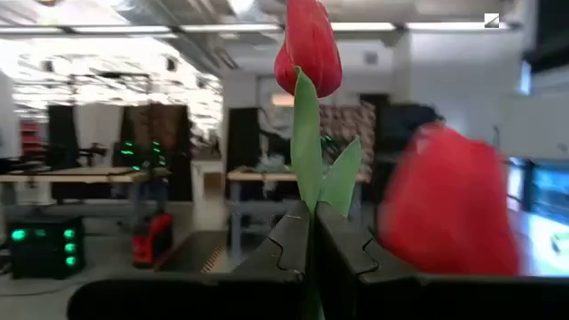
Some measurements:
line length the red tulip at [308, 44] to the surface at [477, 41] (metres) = 4.91
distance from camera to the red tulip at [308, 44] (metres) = 0.12
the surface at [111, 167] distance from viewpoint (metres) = 3.08
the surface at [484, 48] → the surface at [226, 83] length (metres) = 3.60
